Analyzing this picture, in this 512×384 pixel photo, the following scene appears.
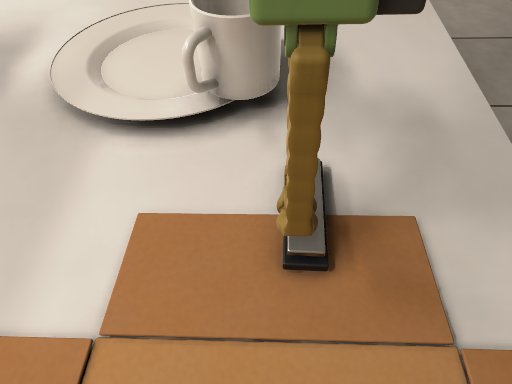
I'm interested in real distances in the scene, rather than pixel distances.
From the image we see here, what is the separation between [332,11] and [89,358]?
25.1cm

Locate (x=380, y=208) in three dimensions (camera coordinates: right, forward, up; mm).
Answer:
(107, 350, -14)

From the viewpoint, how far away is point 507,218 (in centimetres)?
33.8

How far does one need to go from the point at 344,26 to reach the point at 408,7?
45.4 cm

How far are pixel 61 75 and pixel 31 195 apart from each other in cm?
17.8

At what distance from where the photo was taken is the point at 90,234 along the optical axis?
0.34 meters

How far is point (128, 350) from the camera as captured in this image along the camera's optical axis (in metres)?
0.27

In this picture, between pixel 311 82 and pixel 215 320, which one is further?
pixel 215 320

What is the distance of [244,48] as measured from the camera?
0.38m

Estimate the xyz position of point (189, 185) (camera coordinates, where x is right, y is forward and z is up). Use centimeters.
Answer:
(-6.1, 37.5, 0.6)

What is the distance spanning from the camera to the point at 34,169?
15.59 inches

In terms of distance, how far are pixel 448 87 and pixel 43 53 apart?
52.0 cm

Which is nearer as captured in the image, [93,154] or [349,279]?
[349,279]

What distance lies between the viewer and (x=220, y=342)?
0.888ft

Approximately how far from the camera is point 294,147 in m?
0.20

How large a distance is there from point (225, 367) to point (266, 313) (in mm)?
44

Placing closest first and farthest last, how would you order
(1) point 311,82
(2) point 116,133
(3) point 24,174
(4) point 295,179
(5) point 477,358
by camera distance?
(1) point 311,82 → (4) point 295,179 → (5) point 477,358 → (3) point 24,174 → (2) point 116,133

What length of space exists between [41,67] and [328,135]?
382 millimetres

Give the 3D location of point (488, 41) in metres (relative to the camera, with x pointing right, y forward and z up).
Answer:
(1.198, 2.103, 0.776)

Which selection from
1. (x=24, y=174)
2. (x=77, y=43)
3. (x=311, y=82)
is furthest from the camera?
(x=77, y=43)

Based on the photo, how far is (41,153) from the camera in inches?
16.22

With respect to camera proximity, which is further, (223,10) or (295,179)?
(223,10)

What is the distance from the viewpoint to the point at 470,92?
0.46 metres
